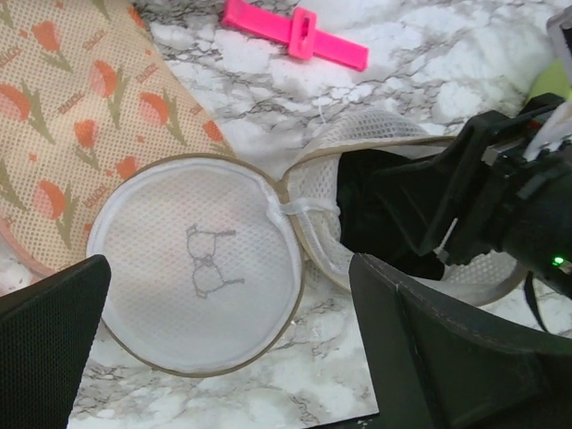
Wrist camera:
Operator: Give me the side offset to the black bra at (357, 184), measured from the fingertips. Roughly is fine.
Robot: Right 4 inches
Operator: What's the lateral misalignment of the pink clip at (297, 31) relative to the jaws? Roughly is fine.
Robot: Right 2 inches
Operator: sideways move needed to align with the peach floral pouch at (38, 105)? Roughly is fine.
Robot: Left 6 inches
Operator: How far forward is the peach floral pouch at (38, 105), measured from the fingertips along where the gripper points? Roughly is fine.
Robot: Approx. 7 inches
